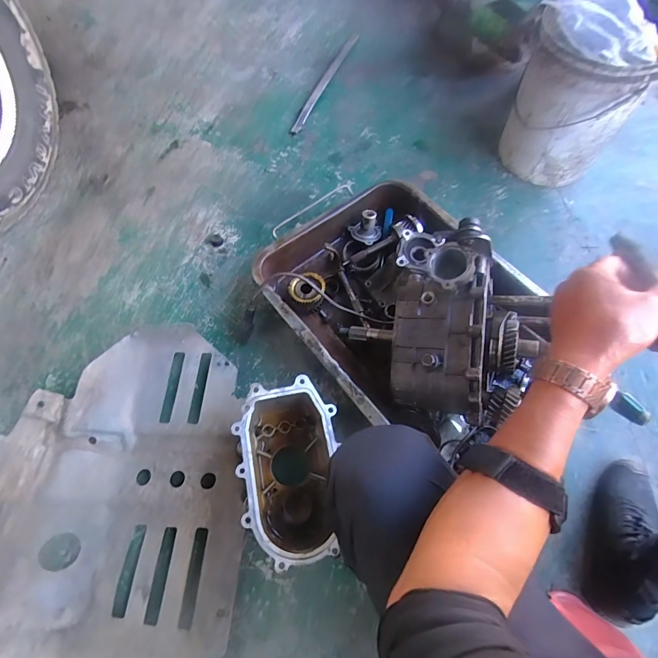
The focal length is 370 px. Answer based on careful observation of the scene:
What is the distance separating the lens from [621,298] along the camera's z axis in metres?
0.28

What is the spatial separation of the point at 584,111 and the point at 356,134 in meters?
0.57

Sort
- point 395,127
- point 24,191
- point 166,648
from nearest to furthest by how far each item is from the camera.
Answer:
1. point 166,648
2. point 24,191
3. point 395,127

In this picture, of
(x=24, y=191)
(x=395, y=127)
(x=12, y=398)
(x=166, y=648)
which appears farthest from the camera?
(x=395, y=127)

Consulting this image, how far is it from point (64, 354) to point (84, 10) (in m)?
1.37

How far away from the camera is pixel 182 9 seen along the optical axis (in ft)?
4.27

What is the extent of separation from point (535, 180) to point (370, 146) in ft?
1.53

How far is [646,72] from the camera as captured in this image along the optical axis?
28.39 inches

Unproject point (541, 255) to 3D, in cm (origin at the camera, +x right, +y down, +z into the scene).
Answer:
(51.8, -18.1, 89.5)

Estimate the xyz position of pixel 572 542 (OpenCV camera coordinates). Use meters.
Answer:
(0.433, 0.379, 0.651)

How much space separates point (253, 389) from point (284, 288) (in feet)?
1.05

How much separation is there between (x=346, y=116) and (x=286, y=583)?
3.944 feet

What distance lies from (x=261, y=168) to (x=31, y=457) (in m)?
0.85

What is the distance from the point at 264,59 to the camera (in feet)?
3.95

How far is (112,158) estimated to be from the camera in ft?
3.42

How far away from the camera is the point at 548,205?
0.97 meters

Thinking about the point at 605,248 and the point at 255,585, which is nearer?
the point at 255,585

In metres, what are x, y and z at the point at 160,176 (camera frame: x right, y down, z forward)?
(-0.470, -0.427, 1.024)

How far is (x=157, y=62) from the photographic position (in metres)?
1.23

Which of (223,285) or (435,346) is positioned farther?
(223,285)

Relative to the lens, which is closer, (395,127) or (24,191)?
(24,191)

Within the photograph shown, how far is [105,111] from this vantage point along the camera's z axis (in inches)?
44.45

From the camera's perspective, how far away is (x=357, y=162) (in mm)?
1048
